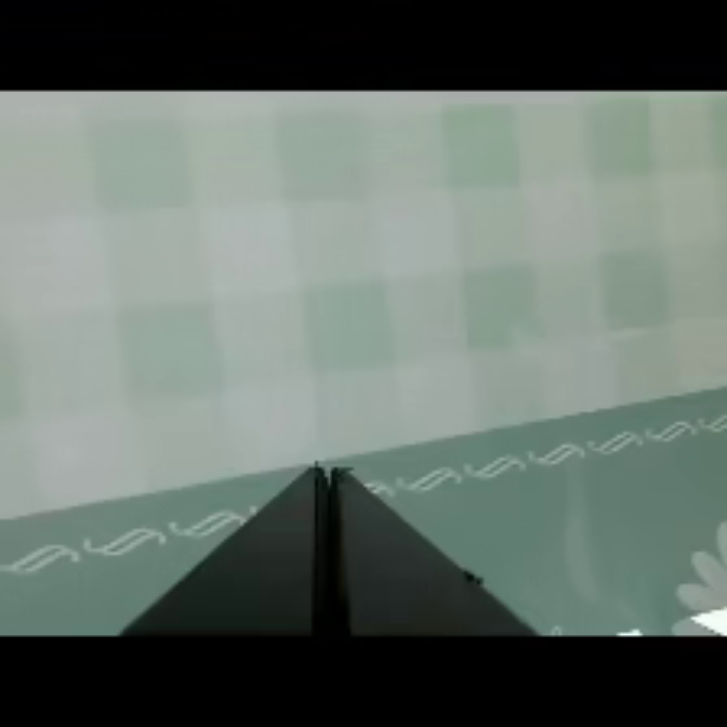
What's the range from the camera to point (x=605, y=215)?
Answer: 38.9 centimeters or so.
Tell me how far into the scene point (x=118, y=176) sits, measured from the camera.
Answer: I'd estimate 31.3 centimeters.
So how far away from us is point (x=705, y=410) in this picture?
Answer: It's roughly 41.8 centimeters from the lens.
